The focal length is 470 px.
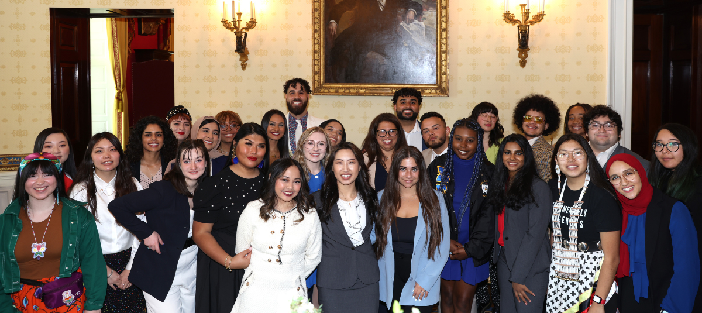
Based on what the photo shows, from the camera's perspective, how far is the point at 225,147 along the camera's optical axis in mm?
4621

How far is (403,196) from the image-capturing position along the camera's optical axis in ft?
10.7

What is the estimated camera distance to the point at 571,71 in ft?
19.0

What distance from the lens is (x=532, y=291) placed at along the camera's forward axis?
3004 millimetres

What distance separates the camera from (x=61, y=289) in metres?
2.83

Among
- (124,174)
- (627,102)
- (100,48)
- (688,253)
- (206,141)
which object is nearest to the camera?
(688,253)

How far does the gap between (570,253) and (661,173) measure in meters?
1.05

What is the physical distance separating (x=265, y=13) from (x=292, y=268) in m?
4.09

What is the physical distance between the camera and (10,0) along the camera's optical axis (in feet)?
19.6

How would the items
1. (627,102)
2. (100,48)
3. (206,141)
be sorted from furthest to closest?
(100,48)
(627,102)
(206,141)

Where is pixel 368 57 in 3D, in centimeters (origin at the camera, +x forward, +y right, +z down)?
(588, 22, -125)

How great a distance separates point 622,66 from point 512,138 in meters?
3.41

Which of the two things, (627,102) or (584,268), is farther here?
(627,102)

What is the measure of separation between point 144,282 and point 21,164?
41.0 inches

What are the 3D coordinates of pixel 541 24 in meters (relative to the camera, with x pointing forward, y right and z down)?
(5.77, 2.35, -1.63)

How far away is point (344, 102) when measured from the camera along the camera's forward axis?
605 centimetres

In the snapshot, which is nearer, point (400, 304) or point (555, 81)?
point (400, 304)

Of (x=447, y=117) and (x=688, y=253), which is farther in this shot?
(x=447, y=117)

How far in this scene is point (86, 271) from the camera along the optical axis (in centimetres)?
291

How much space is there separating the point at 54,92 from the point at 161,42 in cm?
330

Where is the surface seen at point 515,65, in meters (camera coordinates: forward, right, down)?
(5.85, 2.06, -1.14)

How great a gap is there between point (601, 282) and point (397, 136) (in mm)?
1948

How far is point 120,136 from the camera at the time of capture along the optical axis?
870cm
